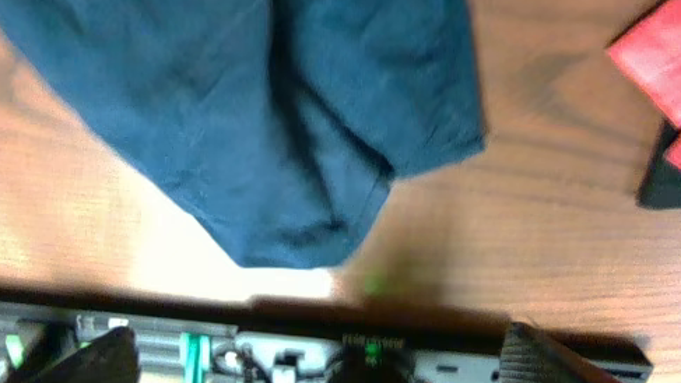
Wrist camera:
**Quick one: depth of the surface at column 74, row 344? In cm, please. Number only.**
34.5

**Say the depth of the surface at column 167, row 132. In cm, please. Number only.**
26.1

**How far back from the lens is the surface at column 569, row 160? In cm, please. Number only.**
28.9

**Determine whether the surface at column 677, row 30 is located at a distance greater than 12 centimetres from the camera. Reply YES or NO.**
YES.

